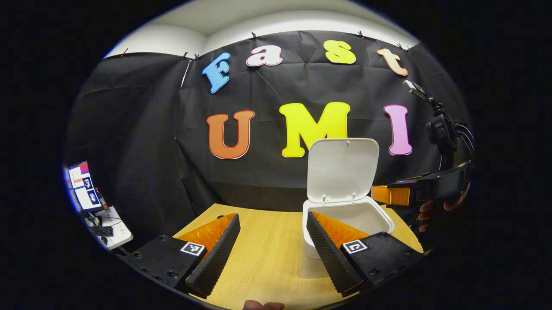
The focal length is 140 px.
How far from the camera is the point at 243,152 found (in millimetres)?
689

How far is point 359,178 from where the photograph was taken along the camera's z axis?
1.011 ft

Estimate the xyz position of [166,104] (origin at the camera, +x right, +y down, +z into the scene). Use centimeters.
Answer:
(-71.1, -40.8, 63.5)

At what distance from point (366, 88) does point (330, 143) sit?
21.46 inches

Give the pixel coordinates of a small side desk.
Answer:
(119, 230)

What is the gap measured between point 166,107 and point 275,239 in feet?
3.466

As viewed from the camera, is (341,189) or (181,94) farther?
(181,94)

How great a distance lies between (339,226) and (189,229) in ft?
2.282

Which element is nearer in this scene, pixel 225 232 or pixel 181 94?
pixel 225 232

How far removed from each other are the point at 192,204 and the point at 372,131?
4.000ft

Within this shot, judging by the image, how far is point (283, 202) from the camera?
0.679 meters

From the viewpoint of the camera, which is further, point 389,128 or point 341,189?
point 389,128

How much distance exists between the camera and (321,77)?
0.546 m

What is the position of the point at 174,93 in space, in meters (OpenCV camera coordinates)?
(-0.696, -0.519, 0.667)

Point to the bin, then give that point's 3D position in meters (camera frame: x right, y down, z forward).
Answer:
(379,219), at (0.253, 0.166, 0.229)

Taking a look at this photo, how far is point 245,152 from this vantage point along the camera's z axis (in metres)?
0.686

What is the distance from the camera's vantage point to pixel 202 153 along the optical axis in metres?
0.746

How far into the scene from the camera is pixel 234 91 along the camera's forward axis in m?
0.652

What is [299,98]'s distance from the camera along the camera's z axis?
0.596 m

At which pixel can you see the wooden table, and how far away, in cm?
(267, 249), 42.1 cm
